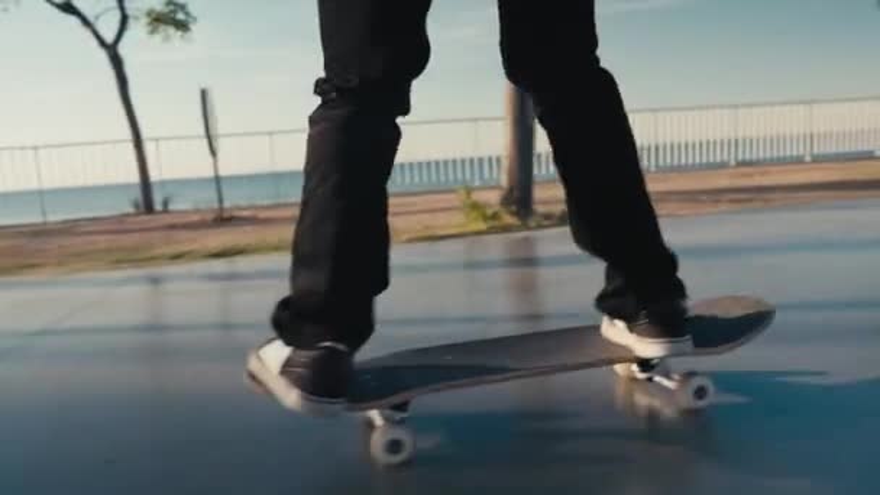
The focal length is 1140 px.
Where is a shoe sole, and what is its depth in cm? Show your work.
Location: (288, 391)
Edges: (248, 369), (335, 416)
Apparent span = √((335 - 248)² + (416 - 369)²) = 99 px
True span ≈ 11.7 cm
Depth = focal length · true span / apparent span = 1140 · 11.7 / 99 = 134.7 cm
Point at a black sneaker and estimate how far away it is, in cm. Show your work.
Location: (303, 375)
Edges: (248, 364), (348, 384)
Apparent span = √((348 - 248)² + (384 - 364)²) = 102 px
True span ≈ 12.1 cm
Depth = focal length · true span / apparent span = 1140 · 12.1 / 102 = 135.2 cm
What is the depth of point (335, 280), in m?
1.35
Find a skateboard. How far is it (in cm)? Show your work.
Location: (537, 359)
Edges: (349, 400), (769, 324)
Apparent span = √((769 - 349)² + (400 - 324)²) = 427 px
True span ≈ 56.5 cm
Depth = focal length · true span / apparent span = 1140 · 56.5 / 427 = 150.8 cm
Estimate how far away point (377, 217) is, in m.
1.39
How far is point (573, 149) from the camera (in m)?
1.53
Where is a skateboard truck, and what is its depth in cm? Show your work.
Location: (670, 381)
Edges: (614, 365), (712, 397)
Apparent span = √((712 - 614)² + (397 - 365)²) = 103 px
True span ≈ 13.6 cm
Depth = focal length · true span / apparent span = 1140 · 13.6 / 103 = 150.5 cm
